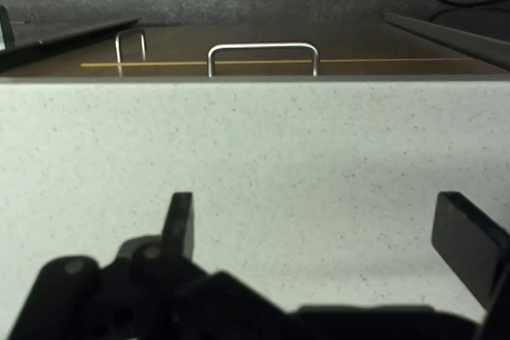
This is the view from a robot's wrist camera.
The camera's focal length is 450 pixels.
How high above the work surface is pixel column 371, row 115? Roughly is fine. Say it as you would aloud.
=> Zero inches.
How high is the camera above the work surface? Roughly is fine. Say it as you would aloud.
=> Thirteen inches.
